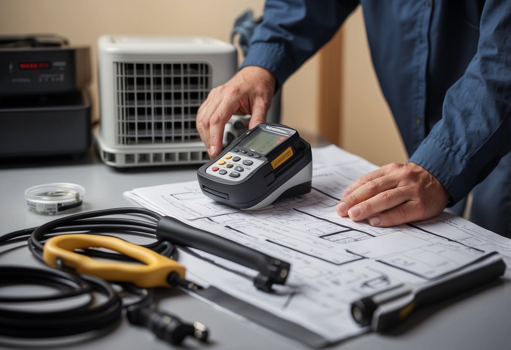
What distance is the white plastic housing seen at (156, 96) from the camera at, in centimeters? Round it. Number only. 133
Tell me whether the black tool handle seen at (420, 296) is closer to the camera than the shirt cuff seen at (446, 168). Yes.
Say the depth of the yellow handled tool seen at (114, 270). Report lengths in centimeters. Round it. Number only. 88
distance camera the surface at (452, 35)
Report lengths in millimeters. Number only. 1395
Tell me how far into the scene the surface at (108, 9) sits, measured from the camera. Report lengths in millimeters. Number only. 1850
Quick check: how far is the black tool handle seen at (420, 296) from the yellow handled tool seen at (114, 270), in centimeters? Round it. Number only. 35
